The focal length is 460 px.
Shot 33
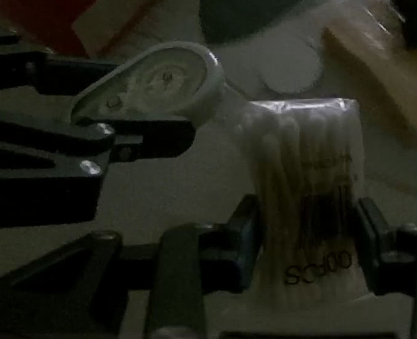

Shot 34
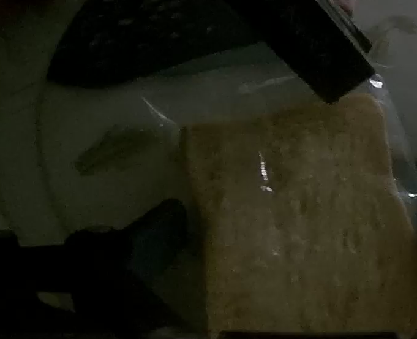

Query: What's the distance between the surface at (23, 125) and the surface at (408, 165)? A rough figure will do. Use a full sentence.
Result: In the real scene, the surface at (23, 125) and the surface at (408, 165) are separated by 176 millimeters, point to point.
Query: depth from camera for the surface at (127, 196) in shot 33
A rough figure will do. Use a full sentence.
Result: In camera coordinates, the surface at (127, 196) in shot 33 has a depth of 285 millimeters.
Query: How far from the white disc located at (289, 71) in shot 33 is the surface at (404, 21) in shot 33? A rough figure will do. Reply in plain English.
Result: Straight-line distance, the surface at (404, 21) in shot 33 to the white disc located at (289, 71) in shot 33: 79 millimeters.
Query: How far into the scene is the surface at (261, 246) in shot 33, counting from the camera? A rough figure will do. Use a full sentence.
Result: The depth of the surface at (261, 246) in shot 33 is 128 millimeters.
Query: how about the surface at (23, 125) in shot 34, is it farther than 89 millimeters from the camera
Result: Yes.
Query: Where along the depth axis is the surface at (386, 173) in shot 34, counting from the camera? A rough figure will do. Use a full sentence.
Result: The camera sees the surface at (386, 173) in shot 34 at a depth of 153 millimeters.
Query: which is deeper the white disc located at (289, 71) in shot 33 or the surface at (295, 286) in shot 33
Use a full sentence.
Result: Between the surface at (295, 286) in shot 33 and the white disc located at (289, 71) in shot 33, the one that lies farther from the camera is the white disc located at (289, 71) in shot 33.
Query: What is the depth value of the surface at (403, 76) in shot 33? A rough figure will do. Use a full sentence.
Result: The depth of the surface at (403, 76) in shot 33 is 244 millimeters.
